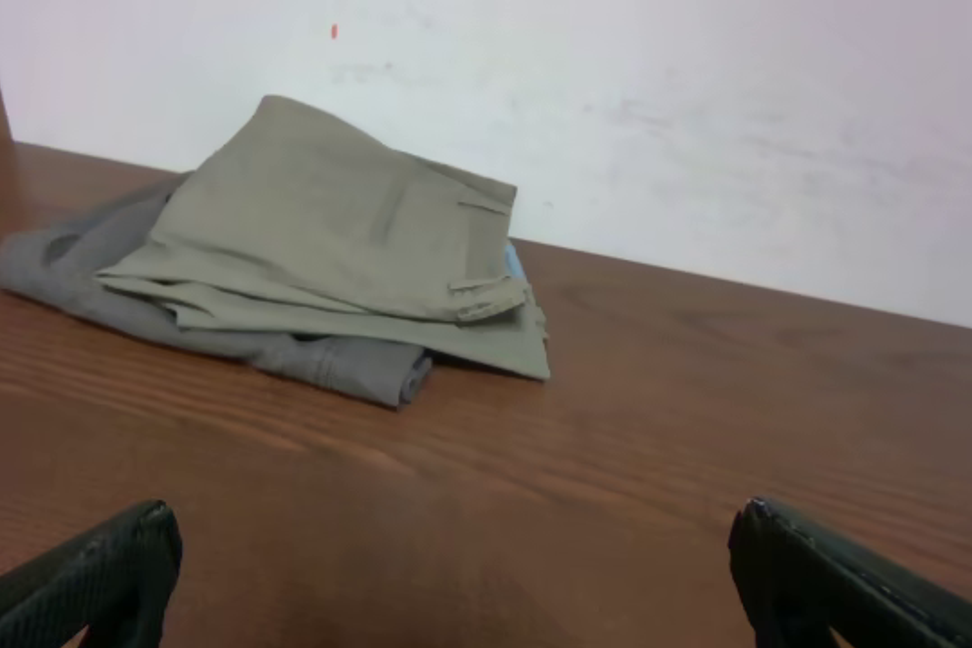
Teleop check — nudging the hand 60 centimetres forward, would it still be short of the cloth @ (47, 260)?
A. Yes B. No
B. No
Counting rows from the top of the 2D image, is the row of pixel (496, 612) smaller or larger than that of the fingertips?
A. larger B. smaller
A. larger
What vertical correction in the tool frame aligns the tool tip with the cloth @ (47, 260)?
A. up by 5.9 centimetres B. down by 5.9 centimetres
B. down by 5.9 centimetres
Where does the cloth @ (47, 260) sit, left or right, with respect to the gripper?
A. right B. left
B. left
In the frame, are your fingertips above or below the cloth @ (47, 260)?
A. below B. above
A. below
